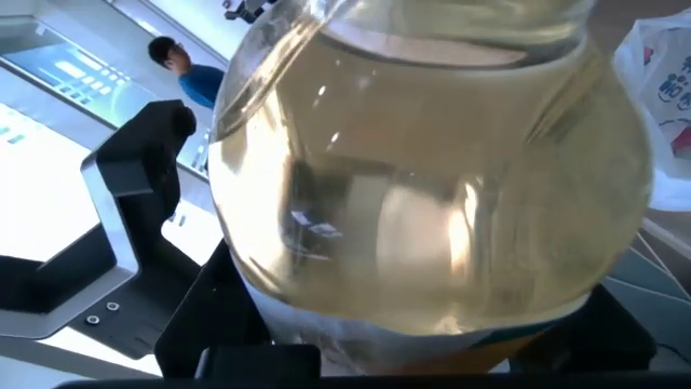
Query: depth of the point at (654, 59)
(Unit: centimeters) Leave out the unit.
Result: 47.4
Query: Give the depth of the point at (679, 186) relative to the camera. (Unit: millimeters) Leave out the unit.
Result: 388
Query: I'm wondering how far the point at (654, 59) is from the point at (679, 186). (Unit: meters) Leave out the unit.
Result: 0.200
